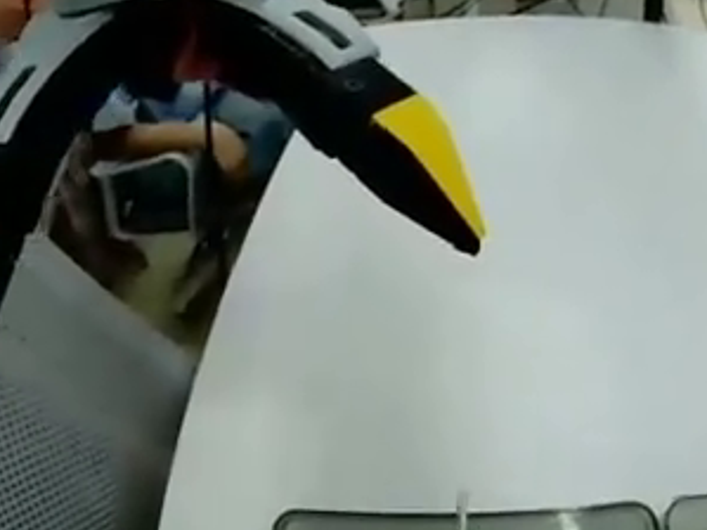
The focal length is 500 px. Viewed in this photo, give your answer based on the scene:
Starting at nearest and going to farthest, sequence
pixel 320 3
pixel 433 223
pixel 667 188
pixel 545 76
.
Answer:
pixel 433 223
pixel 320 3
pixel 667 188
pixel 545 76

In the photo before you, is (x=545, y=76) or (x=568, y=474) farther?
(x=545, y=76)

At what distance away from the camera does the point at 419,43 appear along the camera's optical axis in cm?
53.7

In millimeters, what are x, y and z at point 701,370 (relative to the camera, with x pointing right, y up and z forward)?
(154, -43, 181)

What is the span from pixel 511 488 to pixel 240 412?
0.421 feet

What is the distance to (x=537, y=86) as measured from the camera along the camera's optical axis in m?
0.41

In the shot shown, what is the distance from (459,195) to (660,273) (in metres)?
0.16

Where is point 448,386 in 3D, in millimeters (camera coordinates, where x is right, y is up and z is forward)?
(40, -52, 208)

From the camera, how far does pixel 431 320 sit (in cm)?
23.7

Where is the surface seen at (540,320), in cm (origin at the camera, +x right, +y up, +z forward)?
(8.7, -2.5, 22.2)

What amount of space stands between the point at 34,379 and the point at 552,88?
0.43 m

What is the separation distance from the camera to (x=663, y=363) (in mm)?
189

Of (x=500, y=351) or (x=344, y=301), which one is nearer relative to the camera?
(x=500, y=351)

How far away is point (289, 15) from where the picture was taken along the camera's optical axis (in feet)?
0.51

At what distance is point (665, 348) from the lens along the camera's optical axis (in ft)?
0.64

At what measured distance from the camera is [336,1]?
6.712 feet

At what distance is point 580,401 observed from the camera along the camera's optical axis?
187 mm

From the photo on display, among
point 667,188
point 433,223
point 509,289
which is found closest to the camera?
point 433,223

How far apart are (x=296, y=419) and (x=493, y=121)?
0.27 meters

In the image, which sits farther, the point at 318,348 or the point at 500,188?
the point at 500,188

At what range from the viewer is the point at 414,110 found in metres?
0.14

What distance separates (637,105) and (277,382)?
357mm

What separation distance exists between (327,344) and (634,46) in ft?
1.62
